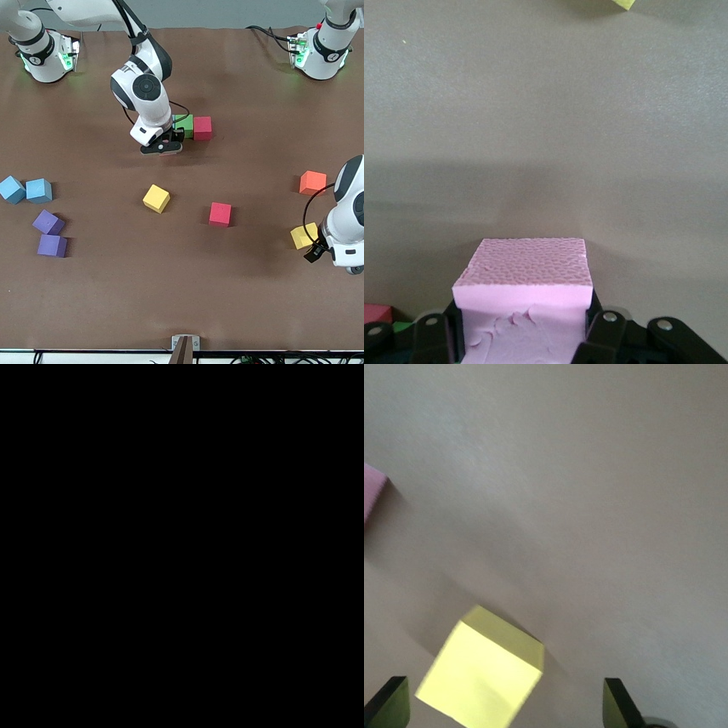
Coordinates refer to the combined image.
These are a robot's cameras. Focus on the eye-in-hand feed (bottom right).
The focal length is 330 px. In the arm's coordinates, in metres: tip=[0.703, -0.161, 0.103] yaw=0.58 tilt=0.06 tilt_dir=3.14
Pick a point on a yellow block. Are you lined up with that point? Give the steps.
Yellow block: at (479, 680)
Spot straight below the gripper: (514, 664)
Offset right in the picture: about -0.022 m
Offset up in the picture: about -0.010 m
Picture right, in the arm's axes = (cos(yaw), sin(yaw)) = (cos(0.58), sin(0.58)) = (0.836, 0.548)
Picture up, in the arm's axes = (-sin(yaw), cos(yaw)) = (-0.548, 0.836)
Move = offset right * picture right + offset up * picture up = -0.022 * (0.836, 0.548) + (-0.010) * (-0.548, 0.836) = (-0.013, -0.020) m
Target = tip + move = (0.703, -0.161) + (-0.013, -0.020) = (0.690, -0.181) m
Distance to move = sqrt((-0.013)^2 + (-0.020)^2) = 0.024 m
Lined up (within 0.02 m)? 0.024 >= 0.02, so no
